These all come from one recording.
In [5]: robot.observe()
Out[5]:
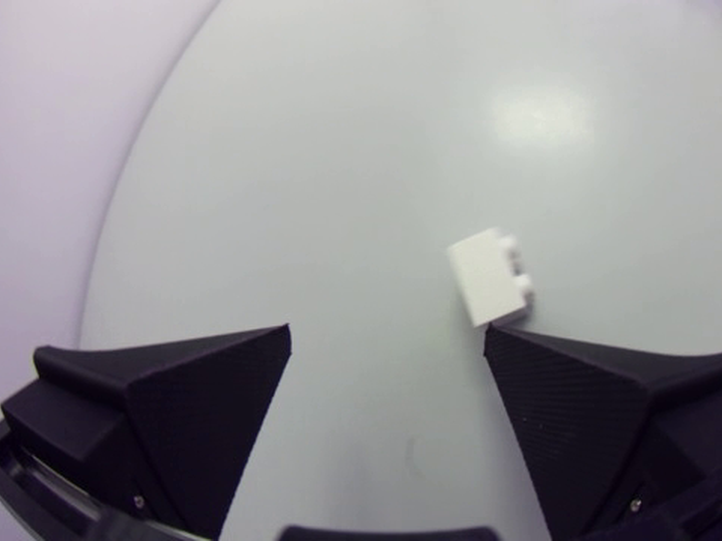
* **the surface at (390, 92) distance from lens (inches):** 7.8
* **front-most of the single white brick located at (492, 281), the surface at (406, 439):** single white brick located at (492, 281)
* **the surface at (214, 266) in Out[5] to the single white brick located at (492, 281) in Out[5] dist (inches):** 8.0
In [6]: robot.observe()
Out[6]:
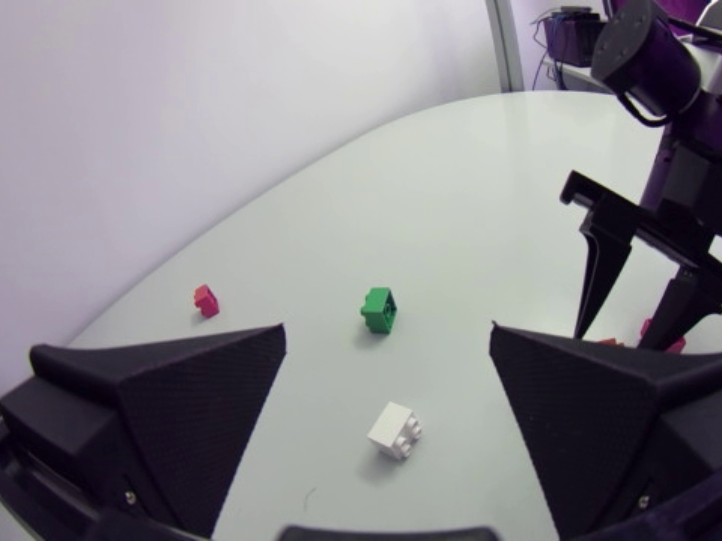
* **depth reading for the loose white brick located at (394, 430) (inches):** 8.3
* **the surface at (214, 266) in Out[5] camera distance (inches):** 9.6
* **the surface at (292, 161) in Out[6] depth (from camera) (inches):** 29.2
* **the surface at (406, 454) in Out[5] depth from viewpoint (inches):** 5.6
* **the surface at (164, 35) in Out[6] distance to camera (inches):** 17.7
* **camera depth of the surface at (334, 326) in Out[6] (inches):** 13.7
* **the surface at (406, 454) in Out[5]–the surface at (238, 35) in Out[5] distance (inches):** 19.5
